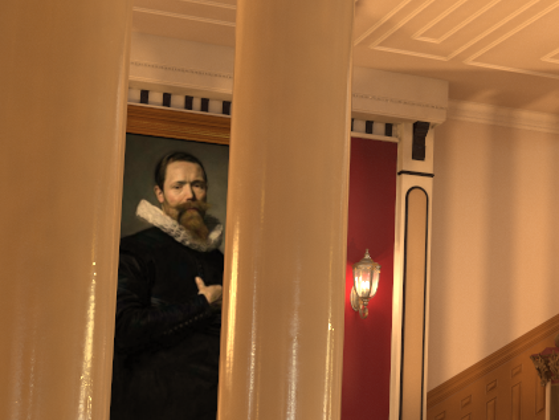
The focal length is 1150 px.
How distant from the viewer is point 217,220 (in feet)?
38.3

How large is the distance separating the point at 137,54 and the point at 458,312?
4501 mm

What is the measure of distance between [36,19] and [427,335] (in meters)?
10.3

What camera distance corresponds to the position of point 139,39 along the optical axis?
11374 mm

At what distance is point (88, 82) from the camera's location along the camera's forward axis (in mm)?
2209

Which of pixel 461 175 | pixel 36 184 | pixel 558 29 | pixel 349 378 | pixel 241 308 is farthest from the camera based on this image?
pixel 461 175

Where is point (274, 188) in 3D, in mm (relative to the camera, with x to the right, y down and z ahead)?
(-9, -56, 3207)

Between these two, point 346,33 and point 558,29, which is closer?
point 346,33

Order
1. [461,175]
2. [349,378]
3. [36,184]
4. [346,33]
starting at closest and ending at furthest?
[36,184] → [346,33] → [349,378] → [461,175]

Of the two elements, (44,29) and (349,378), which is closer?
(44,29)

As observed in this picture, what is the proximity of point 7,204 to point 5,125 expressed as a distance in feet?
0.49

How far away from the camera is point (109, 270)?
221 cm

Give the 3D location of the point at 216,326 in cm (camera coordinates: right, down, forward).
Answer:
(-60, 117, 1147)

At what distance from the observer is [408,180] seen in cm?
1240

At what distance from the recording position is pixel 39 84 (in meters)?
2.16

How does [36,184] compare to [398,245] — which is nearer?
[36,184]

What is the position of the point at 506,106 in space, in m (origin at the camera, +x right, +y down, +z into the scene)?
(2.60, -1.17, 13.27)

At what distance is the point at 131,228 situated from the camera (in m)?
11.4

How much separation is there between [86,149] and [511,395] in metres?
11.2

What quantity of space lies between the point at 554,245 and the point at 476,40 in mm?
3191

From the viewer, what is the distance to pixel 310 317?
3.14m

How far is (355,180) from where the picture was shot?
1231cm

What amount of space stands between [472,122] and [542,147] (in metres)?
0.95
